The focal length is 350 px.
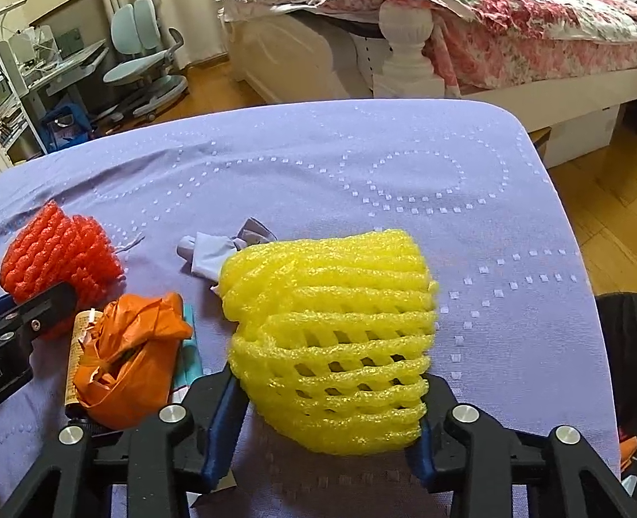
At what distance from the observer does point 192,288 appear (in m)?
0.169

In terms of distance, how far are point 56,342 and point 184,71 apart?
2.831 meters

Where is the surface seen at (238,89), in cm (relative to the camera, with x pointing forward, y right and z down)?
(196.9, -49.6, -104.2)

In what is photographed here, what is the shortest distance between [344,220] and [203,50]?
2842 millimetres

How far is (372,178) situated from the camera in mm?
200

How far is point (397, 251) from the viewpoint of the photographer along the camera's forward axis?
96mm

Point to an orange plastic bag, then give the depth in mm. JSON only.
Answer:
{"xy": [131, 360], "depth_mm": 107}

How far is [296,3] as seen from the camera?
2.498 feet

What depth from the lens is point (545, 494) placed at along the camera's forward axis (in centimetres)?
5.4

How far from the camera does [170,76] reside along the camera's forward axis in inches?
83.45

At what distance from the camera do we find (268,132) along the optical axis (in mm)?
260

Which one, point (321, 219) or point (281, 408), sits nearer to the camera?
point (281, 408)

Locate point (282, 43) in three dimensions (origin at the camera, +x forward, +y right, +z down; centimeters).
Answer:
(104.7, -12.3, -73.7)

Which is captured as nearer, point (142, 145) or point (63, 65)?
point (142, 145)

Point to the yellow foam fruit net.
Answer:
(332, 337)

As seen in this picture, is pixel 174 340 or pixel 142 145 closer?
pixel 174 340

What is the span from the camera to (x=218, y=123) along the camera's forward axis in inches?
11.38

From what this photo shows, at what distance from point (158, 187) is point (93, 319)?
0.130 metres
